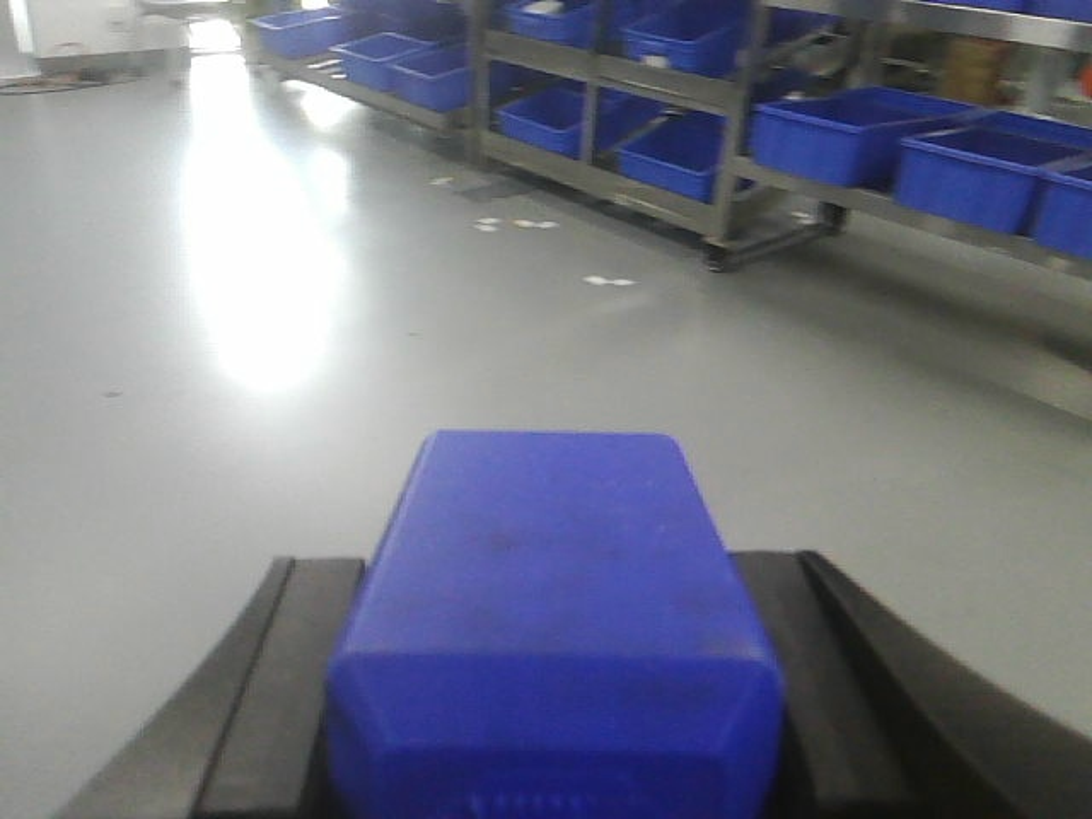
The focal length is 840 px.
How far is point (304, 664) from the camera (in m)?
0.093
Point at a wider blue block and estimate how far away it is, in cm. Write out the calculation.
Position in the image: (555, 652)
Opposite edges: (347, 625), (760, 625)
Size in pixels = 760 - 347 = 413 px
Real size ~ 4.1 cm
Distance from the camera = focal length * real size / size in pixels = 840 * 4.1 / 413 = 8.3 cm
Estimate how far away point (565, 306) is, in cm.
250.8
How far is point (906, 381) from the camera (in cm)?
219.1
